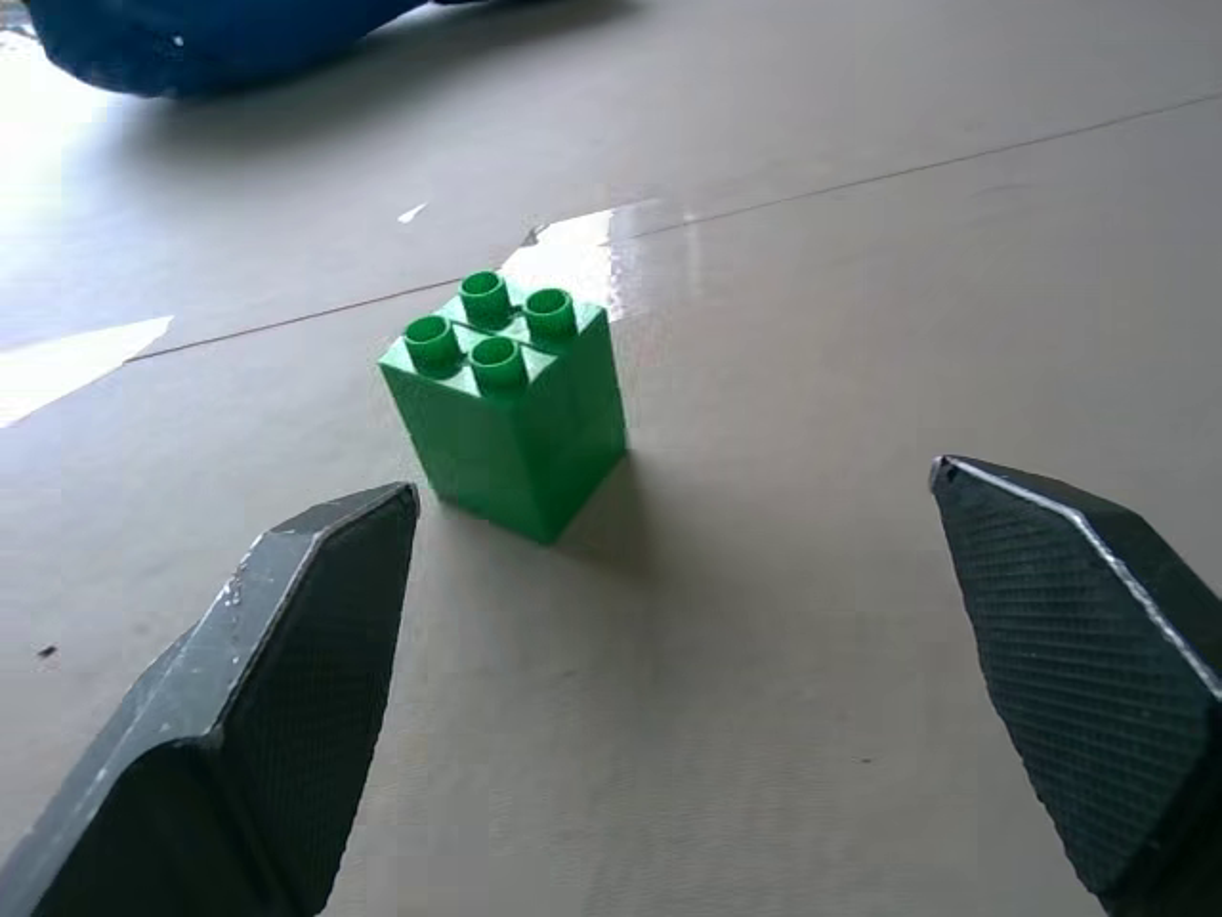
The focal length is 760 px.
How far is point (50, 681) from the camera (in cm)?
15.8
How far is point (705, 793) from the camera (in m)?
0.121
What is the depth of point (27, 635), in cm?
16.8
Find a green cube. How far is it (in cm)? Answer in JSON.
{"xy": [506, 402], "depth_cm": 14.1}
